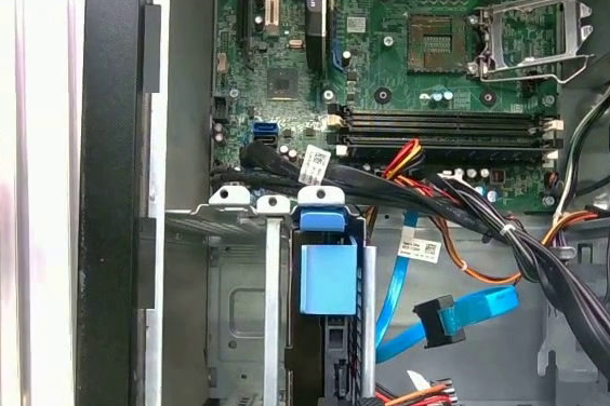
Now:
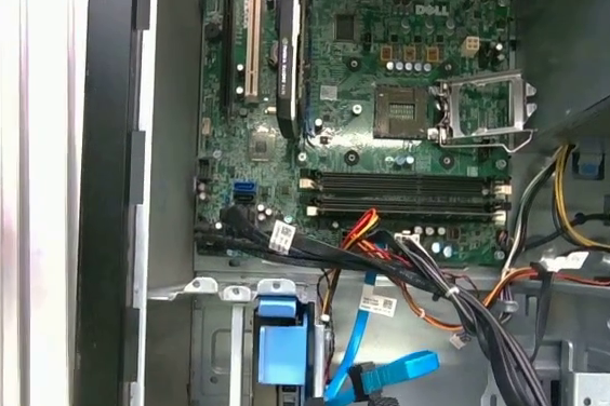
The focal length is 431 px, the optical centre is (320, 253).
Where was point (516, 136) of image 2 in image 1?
[566, 67]
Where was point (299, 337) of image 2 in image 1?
[348, 257]
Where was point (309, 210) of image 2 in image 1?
[339, 149]
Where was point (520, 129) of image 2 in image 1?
[573, 55]
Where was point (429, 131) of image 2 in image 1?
[469, 64]
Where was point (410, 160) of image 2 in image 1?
[448, 96]
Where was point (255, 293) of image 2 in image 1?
[295, 203]
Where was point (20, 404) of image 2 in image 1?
[19, 374]
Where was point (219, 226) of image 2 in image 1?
[238, 169]
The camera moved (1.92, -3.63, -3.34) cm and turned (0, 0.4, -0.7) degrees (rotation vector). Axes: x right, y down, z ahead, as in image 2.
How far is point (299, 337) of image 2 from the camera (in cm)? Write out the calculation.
Same point in image 1: (348, 257)
Lens distortion: small
With the camera's turn undone = (348, 257) rotated by (0, -0.4, 0.7) degrees = (345, 257)
Disparity in y = 257 - 337 = -80 px
Pixels from centre = 257 - 253 = 4 px
Depth = (focal length * move down - pixels from centre * move ahead) / disparity = (431 * (-3.63) - 4 * (-3.34)) / (-80) = (-1564.53 - (-13.36)) / (-80) = -1551.17 / (-80) = 19.4 cm
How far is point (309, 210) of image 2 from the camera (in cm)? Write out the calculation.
Same point in image 1: (339, 149)
Lens distortion: small
With the camera's turn undone = (339, 149) rotated by (0, -0.4, 0.7) degrees = (337, 149)
Disparity in y = 149 - 210 = -61 px
Pixels from centre = 149 - 253 = -104 px
Depth = (focal length * move down - pixels from centre * move ahead) / disparity = (431 * (-3.63) - (-104) * (-3.34)) / (-61) = (-1564.53 - 347.36) / (-61) = -1911.89 / (-61) = 31.3 cm
